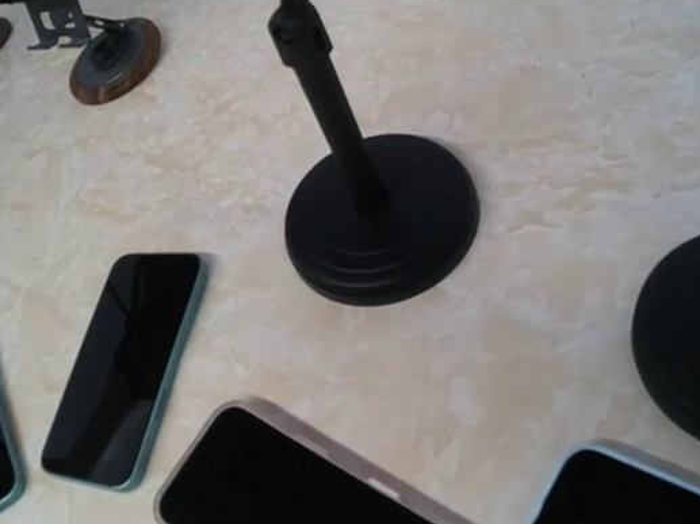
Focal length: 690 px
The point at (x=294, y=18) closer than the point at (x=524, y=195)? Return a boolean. True
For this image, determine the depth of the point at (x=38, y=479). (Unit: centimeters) 36.7cm
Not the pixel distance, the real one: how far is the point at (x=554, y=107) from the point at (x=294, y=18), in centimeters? 19.9cm
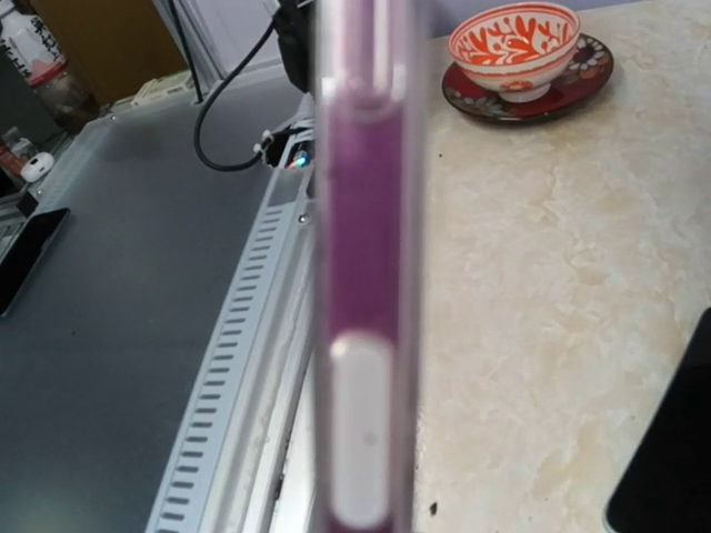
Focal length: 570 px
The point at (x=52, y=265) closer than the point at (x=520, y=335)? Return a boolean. False
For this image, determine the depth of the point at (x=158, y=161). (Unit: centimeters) 66.3cm
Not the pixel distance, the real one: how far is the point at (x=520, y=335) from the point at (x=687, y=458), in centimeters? 12.1cm
